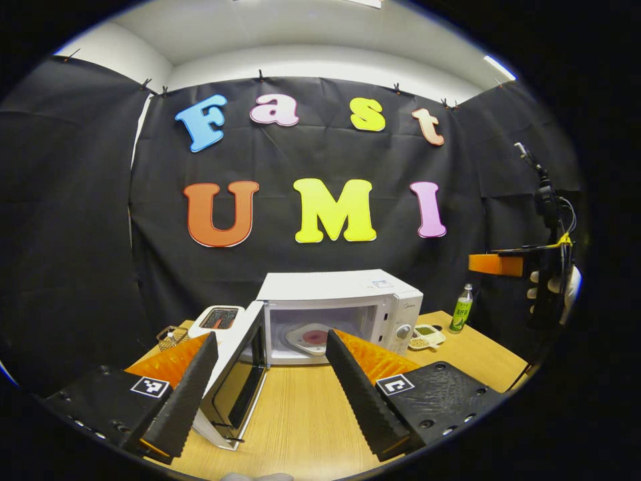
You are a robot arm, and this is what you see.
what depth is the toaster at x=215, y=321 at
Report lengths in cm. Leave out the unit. 42.4
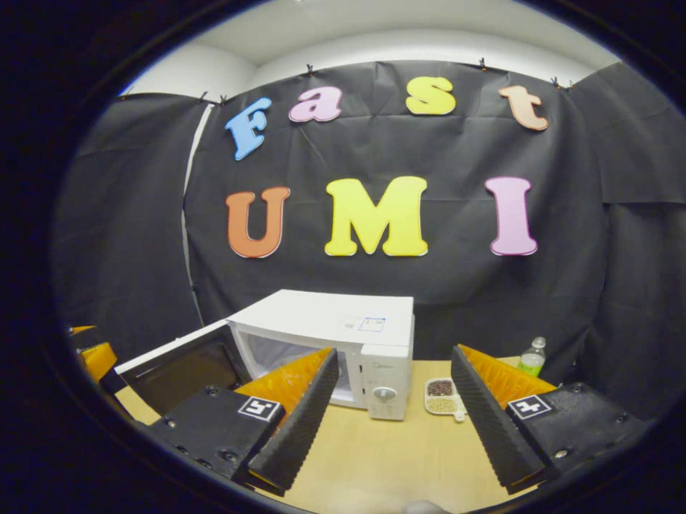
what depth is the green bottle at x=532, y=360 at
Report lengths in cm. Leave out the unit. 30.4
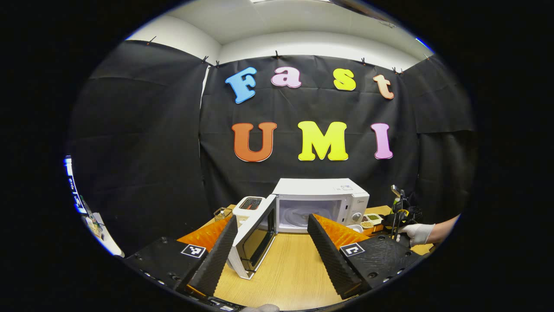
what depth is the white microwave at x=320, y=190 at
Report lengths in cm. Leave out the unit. 51.3
